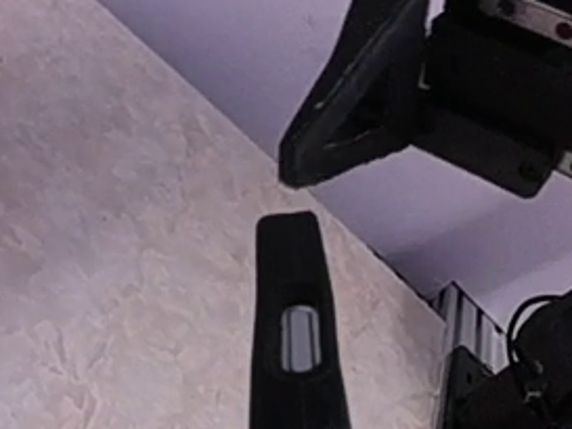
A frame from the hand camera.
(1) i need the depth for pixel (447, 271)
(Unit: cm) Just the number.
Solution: 77.6
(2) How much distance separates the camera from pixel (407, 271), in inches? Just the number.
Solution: 30.9
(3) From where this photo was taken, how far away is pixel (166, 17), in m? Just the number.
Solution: 0.738
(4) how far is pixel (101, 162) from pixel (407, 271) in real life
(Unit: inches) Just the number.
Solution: 15.7
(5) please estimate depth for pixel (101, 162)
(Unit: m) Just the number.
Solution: 0.495
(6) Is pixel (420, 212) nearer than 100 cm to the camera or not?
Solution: Yes.
